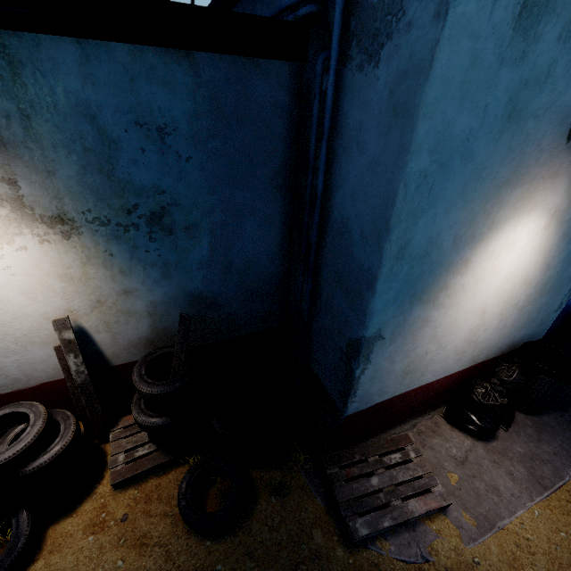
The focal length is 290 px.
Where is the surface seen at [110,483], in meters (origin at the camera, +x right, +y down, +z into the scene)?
(-1.89, 2.13, 3.07)

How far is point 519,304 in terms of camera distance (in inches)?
137

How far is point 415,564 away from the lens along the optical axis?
2.75 m

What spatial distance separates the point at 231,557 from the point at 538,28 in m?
4.62

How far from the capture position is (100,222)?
2.68 metres

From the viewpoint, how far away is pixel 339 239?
8.59 feet

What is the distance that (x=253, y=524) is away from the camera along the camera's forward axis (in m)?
2.93

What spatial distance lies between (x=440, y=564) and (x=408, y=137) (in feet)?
12.5

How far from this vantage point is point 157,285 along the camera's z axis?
127 inches

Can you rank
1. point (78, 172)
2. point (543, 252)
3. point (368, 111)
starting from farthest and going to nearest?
point (543, 252) > point (78, 172) > point (368, 111)

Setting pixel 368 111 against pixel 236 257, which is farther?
pixel 236 257

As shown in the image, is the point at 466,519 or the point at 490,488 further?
the point at 490,488

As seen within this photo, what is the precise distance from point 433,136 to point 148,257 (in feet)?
9.01

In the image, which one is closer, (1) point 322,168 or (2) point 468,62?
(2) point 468,62

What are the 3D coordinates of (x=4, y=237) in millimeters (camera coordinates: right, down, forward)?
(-2419, -411, 2461)

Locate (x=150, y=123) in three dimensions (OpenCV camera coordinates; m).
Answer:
(-1.16, -1.39, 2.45)

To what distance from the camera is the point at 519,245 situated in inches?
109

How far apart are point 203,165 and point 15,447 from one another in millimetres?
3096

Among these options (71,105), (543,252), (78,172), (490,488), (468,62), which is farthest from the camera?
(490,488)

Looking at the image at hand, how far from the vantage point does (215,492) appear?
304 centimetres

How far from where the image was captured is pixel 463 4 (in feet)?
4.61

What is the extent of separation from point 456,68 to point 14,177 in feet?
10.5

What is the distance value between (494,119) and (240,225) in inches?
93.1
